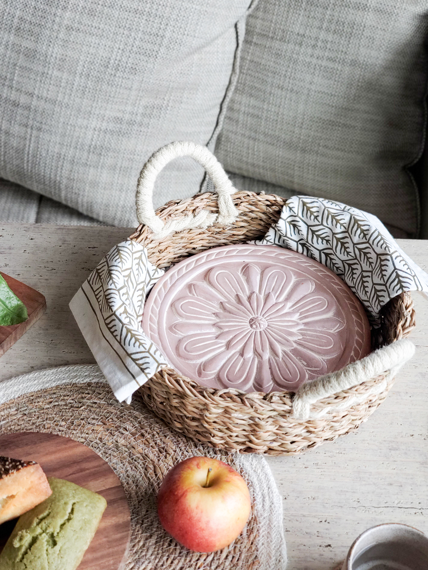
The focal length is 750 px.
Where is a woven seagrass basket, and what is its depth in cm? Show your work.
Position in the image: (239, 406)
Opposite edges: (143, 171), (303, 449)
Apparent size = √((303 − 143)² + (449 − 171)²) = 321 px
Actual size ≈ 28.4 cm
Depth = focal length × actual size ÷ apparent size = 750 × 28.4 ÷ 321 = 66.4 cm
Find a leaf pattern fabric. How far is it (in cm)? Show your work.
Position in the image: (120, 317)
Opposite edges: (115, 245), (124, 399)
Apparent size = √((124 − 115)² + (399 − 245)²) = 154 px
Actual size ≈ 14.2 cm
Depth = focal length × actual size ÷ apparent size = 750 × 14.2 ÷ 154 = 69.2 cm
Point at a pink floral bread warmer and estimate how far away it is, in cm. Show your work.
Position in the image: (255, 320)
Opposite edges: (145, 311), (368, 326)
Apparent size = √((368 − 145)² + (326 − 311)²) = 224 px
Actual size ≈ 22.0 cm
Depth = focal length × actual size ÷ apparent size = 750 × 22.0 ÷ 224 = 73.7 cm
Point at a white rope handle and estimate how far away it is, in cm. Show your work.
Position in the image: (352, 376)
Opposite edges: (293, 406), (413, 344)
Apparent size = √((413 − 293)² + (406 − 344)²) = 135 px
Actual size ≈ 10.7 cm
Depth = focal length × actual size ÷ apparent size = 750 × 10.7 ÷ 135 = 59.4 cm
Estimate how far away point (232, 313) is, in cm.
75.3
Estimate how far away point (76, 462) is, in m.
0.653
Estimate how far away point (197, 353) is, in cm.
70.9
